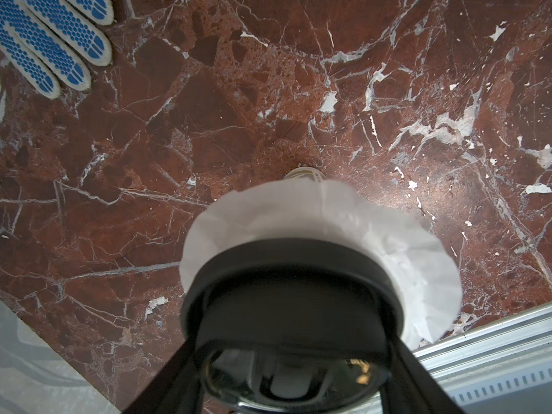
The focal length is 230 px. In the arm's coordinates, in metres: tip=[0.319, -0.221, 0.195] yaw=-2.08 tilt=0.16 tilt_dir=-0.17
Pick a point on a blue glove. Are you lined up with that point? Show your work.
Blue glove: at (15, 22)
Going straight down, the gripper lands at: (297, 199)
Gap right in the picture ~ -0.272 m
Gap up in the picture ~ 0.168 m
Picture right, in the arm's axes = (cos(yaw), sin(yaw)) = (cos(-2.08), sin(-2.08)) = (-0.487, -0.873)
Picture up, in the arm's axes = (-sin(yaw), cos(yaw)) = (0.873, -0.487)
Move = gap right * picture right + gap up * picture up = -0.272 * (-0.487, -0.873) + 0.168 * (0.873, -0.487) = (0.279, 0.156) m
New position = tip + move = (0.319, -0.221) + (0.279, 0.156) = (0.598, -0.065) m
Length of the move = sqrt(0.279**2 + 0.156**2) = 0.320 m
Lined up (within 0.02 m)? 0.320 >= 0.02, so no
